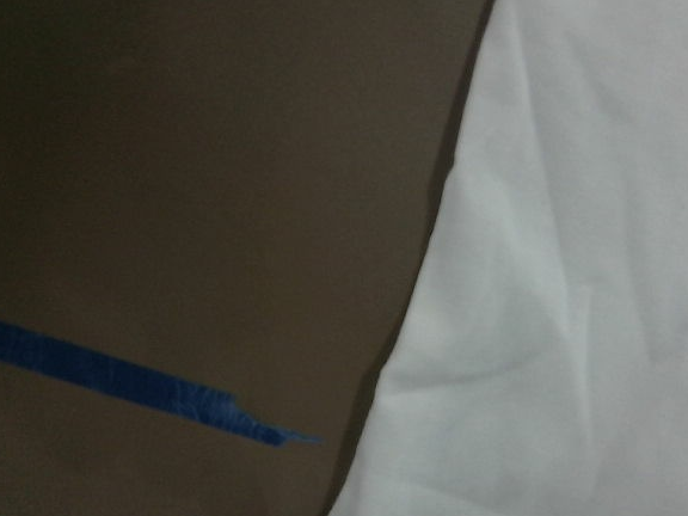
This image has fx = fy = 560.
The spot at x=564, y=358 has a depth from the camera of 0.156 metres.
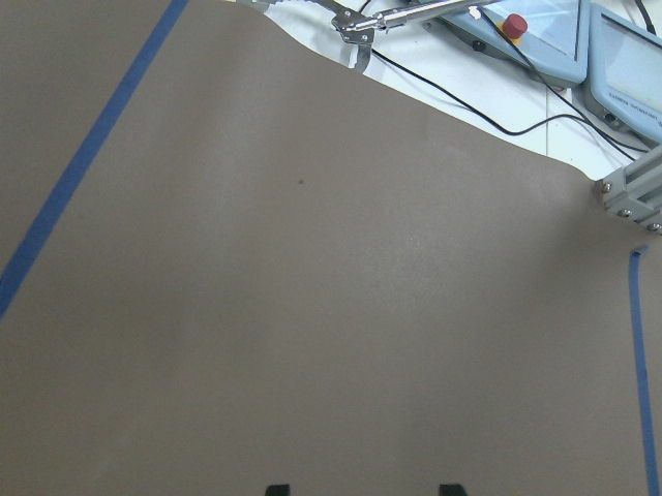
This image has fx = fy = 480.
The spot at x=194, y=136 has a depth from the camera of 0.299 metres.
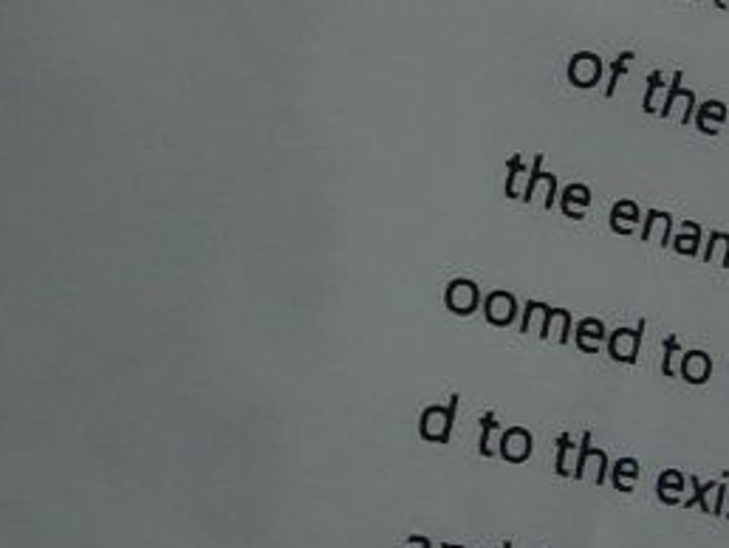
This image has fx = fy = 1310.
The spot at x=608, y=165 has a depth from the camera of 0.221 metres.
